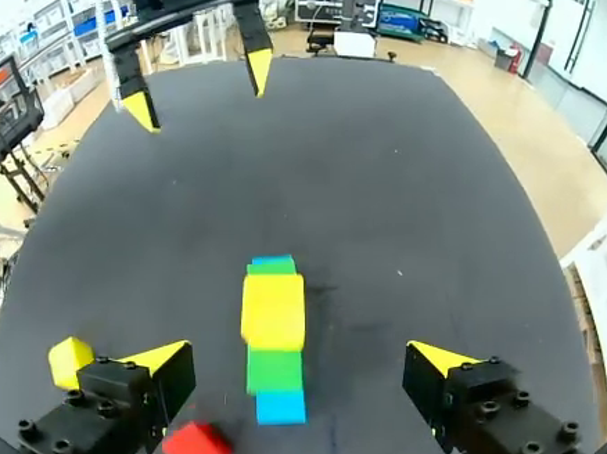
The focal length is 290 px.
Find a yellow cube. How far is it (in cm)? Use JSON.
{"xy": [270, 295], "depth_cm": 14.0}
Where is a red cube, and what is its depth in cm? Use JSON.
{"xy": [194, 447], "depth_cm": 14.1}
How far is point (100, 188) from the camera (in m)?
0.300
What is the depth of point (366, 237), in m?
0.268
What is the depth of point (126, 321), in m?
0.213
